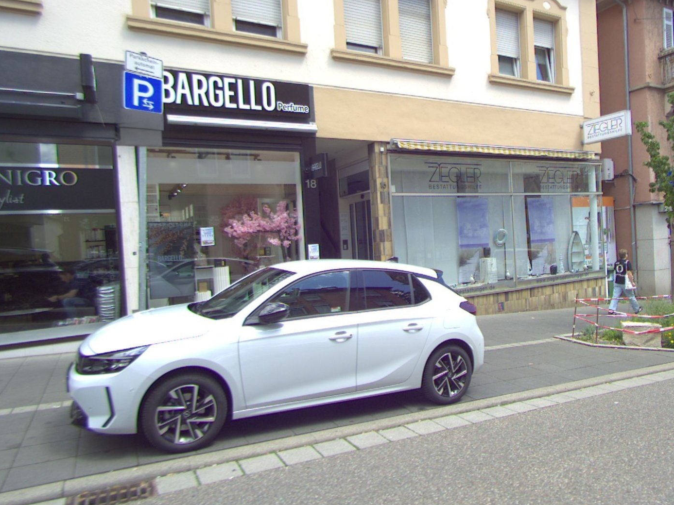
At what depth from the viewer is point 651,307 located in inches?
318

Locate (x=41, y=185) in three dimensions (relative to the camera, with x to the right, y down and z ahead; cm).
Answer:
(-429, -94, 754)

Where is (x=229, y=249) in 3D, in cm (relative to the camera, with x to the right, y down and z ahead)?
(-276, -8, 1287)

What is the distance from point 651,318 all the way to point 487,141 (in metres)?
5.18

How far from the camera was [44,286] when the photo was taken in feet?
32.6

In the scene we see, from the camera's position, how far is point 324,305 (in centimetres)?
439

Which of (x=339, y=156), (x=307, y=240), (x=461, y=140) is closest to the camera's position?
(x=307, y=240)

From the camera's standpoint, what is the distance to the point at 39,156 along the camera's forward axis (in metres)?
8.08

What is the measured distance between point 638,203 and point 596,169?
249 cm

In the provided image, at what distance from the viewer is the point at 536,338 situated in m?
7.94

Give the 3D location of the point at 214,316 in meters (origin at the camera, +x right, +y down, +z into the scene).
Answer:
(-0.98, 0.50, 4.04)

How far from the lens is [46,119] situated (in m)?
7.59

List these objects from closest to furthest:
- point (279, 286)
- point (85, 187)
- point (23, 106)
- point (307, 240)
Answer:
1. point (279, 286)
2. point (23, 106)
3. point (85, 187)
4. point (307, 240)

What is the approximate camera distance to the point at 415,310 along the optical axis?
4.79 m

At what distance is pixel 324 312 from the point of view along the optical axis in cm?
441

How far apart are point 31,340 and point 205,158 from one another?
13.9 feet

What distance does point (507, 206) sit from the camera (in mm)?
11375

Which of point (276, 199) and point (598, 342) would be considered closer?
point (598, 342)

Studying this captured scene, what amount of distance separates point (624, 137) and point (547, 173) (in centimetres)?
366

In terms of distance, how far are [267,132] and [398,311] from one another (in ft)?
17.5

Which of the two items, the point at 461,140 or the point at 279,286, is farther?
the point at 461,140

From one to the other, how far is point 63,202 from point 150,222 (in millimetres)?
1223

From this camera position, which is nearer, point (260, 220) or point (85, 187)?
point (85, 187)
